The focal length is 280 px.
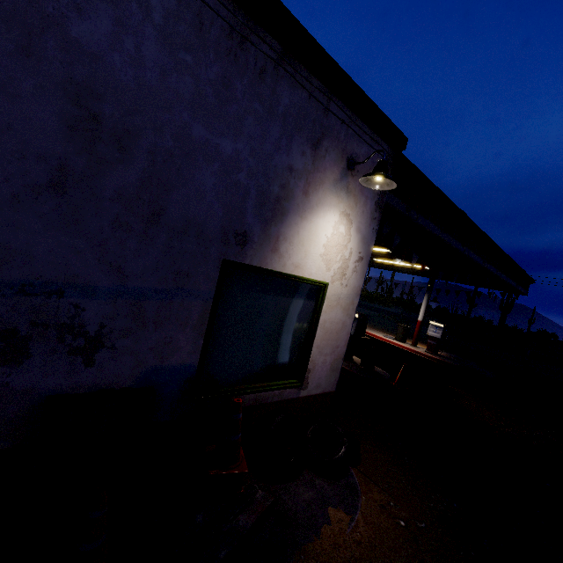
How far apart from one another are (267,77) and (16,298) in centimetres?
293

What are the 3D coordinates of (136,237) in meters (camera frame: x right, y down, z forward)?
(-1.23, -0.37, 2.40)

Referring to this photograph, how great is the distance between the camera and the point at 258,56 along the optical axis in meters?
2.75

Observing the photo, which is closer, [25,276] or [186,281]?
[25,276]

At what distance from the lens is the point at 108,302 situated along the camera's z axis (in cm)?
236

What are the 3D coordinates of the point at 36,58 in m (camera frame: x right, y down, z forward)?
(-1.59, -1.45, 1.82)

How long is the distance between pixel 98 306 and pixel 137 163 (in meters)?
1.22

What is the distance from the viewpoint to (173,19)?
7.39ft

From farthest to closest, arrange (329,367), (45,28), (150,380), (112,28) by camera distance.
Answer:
(329,367) → (150,380) → (112,28) → (45,28)

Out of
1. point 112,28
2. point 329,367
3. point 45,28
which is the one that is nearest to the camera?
point 45,28

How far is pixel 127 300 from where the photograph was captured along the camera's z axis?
2.45 meters

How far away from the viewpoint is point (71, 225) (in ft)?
6.91

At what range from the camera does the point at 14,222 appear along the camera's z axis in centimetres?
191

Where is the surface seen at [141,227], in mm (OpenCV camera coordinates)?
(-1197, -462, 2402)

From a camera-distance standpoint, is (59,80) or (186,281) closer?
(59,80)

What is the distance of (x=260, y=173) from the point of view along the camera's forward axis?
3.03 meters

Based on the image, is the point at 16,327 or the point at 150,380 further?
the point at 150,380

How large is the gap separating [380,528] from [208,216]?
12.9ft

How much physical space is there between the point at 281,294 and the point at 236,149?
5.76ft

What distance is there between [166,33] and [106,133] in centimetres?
96

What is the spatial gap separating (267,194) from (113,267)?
67.1 inches

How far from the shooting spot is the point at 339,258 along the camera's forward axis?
4.14 m

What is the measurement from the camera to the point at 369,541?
2.99 meters
